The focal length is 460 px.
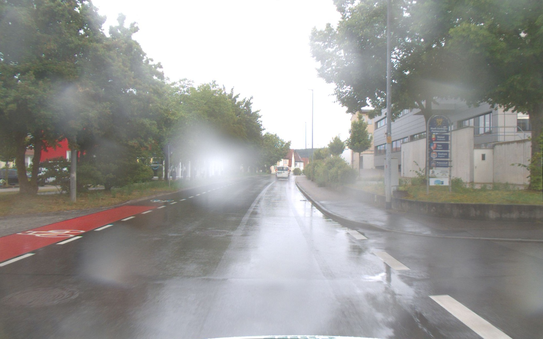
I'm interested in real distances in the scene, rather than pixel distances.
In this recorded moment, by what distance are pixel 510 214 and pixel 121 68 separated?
13.0 meters

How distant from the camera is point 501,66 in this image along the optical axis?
14519 millimetres

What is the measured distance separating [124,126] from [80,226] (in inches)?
420

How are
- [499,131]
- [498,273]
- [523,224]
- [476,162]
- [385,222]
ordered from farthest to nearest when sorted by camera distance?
[499,131]
[476,162]
[385,222]
[523,224]
[498,273]

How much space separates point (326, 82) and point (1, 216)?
12.1m

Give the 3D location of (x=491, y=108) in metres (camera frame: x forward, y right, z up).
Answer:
(14.29, 6.74, 1.74)

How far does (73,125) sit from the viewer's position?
14214mm

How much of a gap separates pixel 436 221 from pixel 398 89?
6790 mm

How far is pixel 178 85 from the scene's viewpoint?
3009 centimetres

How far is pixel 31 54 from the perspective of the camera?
14416 mm

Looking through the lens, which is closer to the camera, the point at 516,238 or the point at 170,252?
the point at 170,252

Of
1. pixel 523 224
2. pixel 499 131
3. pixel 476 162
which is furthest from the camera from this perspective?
pixel 499 131

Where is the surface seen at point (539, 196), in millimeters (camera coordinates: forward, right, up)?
(12082, 6978, -740)

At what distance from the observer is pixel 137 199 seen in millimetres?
19248

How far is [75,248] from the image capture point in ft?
52.1

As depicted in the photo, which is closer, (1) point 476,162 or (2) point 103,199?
(2) point 103,199

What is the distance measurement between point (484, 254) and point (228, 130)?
100.0 ft

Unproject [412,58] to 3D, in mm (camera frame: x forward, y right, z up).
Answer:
(16384, 4884, 3696)

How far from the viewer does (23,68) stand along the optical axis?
46.5 feet

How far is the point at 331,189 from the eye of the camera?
29.6 m

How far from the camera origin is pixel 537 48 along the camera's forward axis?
1189 cm

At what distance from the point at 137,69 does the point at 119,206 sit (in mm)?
5920

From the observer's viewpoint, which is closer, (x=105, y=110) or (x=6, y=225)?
(x=6, y=225)
